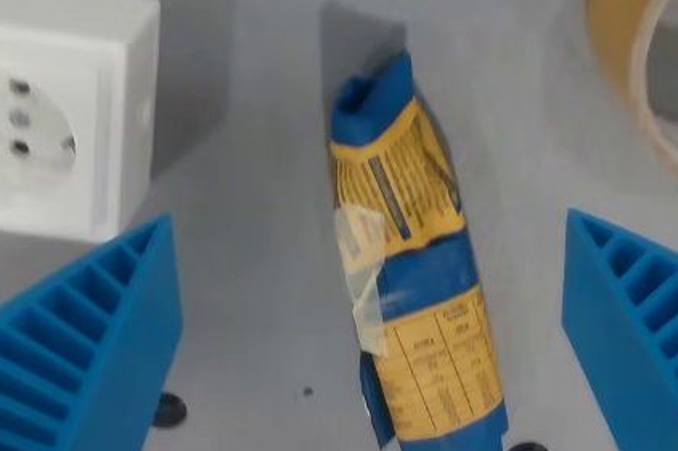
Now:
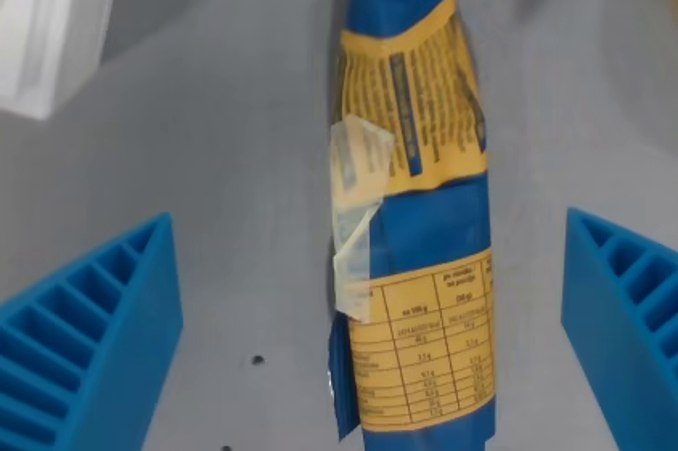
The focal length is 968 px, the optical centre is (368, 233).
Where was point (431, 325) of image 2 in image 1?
[439, 352]
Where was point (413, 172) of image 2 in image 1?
[404, 237]
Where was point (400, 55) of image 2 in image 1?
[376, 157]
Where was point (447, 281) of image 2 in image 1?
[446, 317]
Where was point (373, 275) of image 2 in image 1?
[385, 319]
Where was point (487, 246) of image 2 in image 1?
[475, 283]
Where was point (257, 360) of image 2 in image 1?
[307, 391]
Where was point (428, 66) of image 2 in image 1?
[400, 160]
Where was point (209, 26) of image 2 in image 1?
[230, 140]
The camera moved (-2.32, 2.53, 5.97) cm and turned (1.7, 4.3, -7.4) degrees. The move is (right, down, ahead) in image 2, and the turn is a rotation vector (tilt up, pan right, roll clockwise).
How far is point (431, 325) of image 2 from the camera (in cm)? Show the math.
In image 1: (439, 352)
Lens distortion: small
Corrected for the turn = (439, 352) rotated by (-1.7, -4.3, 7.4) degrees = (349, 384)
Disparity in x = 349 - 431 = -82 px
Pixels from centre = 349 - 368 = -19 px
Depth = (focal length × move right - pixels from centre × move ahead) / disparity = (968 × (-2.32) - (-19) × 5.97) / (-82) = (-2245.76 - (-113.43)) / (-82) = -2132.33 / (-82) = 26.0 cm
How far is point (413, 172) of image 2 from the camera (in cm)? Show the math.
In image 1: (404, 237)
Lens distortion: small
Corrected for the turn = (404, 237) rotated by (-1.7, -4.3, 7.4) degrees = (329, 266)
Disparity in y = 266 - 172 = 94 px
Pixels from centre = 266 - 233 = 33 px
Depth = (focal length × move down - pixels from centre × move ahead) / disparity = (968 × 2.53 - 33 × 5.97) / 94 = (2449.04 - 197.01) / 94 = 2252.03 / 94 = 24.0 cm
